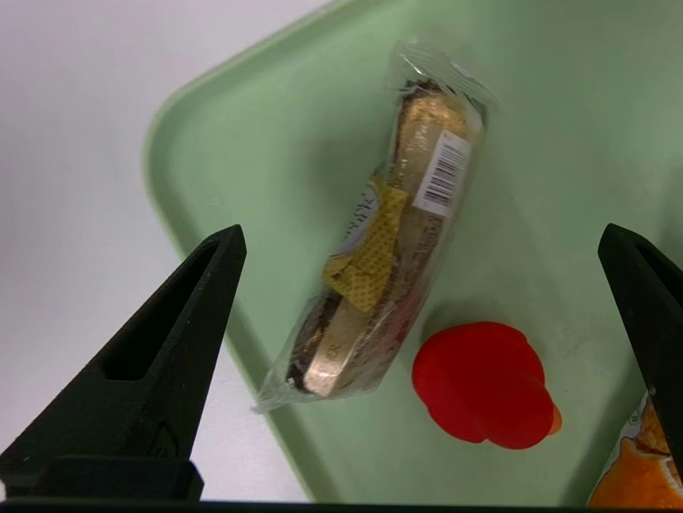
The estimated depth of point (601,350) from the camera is 18 cm.
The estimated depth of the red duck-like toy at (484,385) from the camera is 15 cm.
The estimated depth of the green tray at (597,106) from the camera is 17 cm.
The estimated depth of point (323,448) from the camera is 20 cm.
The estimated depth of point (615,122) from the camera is 17 cm.
